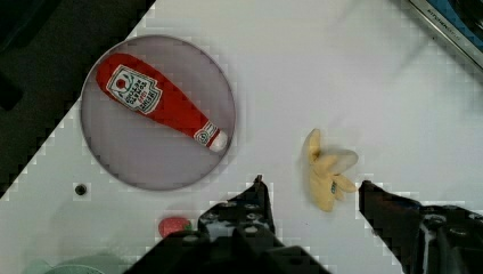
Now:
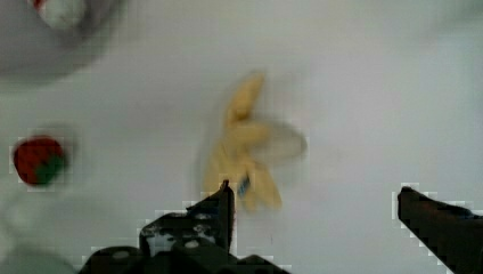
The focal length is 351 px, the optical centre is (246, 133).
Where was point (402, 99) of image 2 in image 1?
[234, 53]
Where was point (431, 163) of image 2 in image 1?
[259, 79]
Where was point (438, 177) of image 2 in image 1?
[265, 85]
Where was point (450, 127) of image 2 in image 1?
[262, 57]
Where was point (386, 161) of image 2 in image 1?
[238, 87]
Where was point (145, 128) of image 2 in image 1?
[107, 120]
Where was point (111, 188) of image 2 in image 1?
[103, 158]
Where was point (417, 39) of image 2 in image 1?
[230, 18]
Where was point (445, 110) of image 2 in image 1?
[257, 50]
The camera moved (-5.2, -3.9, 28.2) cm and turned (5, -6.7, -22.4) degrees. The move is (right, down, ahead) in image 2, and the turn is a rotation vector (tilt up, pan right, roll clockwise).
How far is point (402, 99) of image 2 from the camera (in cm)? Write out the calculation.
In image 1: (234, 53)
Lens distortion: small
Corrected for the turn = (234, 53) rotated by (-5, 6.7, 22.4) degrees = (299, 93)
Parallax in x = 299 − 402 = -103 px
Pixels from centre = 299 − 246 = 53 px
Depth = (focal length × move right − pixels from centre × move ahead) ÷ parallax = (351 × (-5.2) − 53 × 28.2) ÷ (-103) = (-1825.2 − 1494.6) ÷ (-103) = -3319.8 ÷ (-103) = 32.2 cm
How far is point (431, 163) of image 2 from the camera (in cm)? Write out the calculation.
In image 1: (259, 79)
Lens distortion: small
Corrected for the turn = (259, 79) rotated by (-5, 6.7, 22.4) degrees = (313, 126)
Parallax in x = 313 − 431 = -118 px
Pixels from centre = 313 − 246 = 67 px
Depth = (focal length × move right − pixels from centre × move ahead) ÷ parallax = (351 × (-5.2) − 67 × 28.2) ÷ (-118) = (-1825.2 − 1889.4) ÷ (-118) = -3714.6 ÷ (-118) = 31.5 cm
